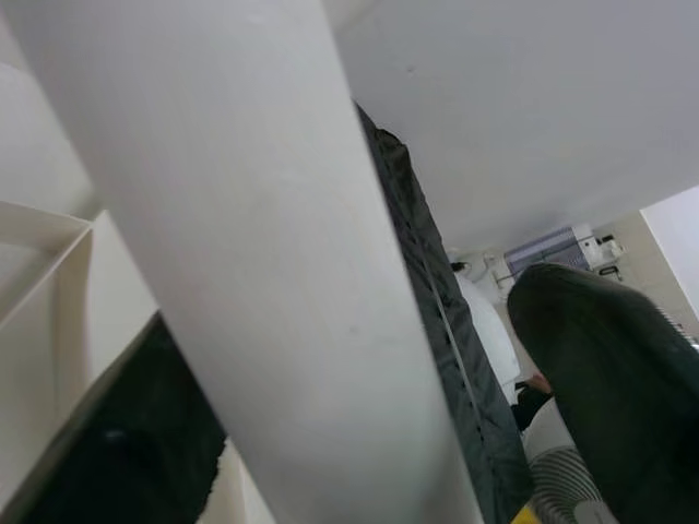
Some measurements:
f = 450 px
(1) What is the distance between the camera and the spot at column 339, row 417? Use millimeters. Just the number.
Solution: 61
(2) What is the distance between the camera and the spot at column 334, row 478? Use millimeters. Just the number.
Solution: 64
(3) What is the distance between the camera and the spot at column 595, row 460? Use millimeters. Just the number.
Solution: 75
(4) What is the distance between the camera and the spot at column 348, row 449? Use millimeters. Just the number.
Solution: 63
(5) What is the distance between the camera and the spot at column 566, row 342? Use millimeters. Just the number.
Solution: 79
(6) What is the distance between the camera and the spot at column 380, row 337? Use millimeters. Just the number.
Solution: 59
